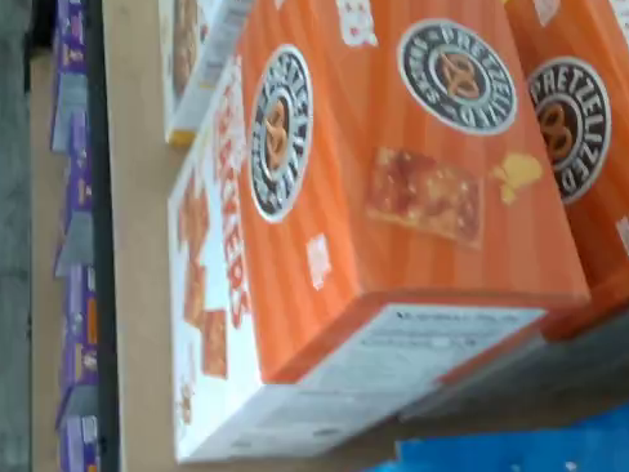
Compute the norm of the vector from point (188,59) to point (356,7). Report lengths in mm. 175 millimeters
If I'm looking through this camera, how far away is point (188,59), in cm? It's 38.9 centimeters away.
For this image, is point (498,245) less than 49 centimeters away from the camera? yes
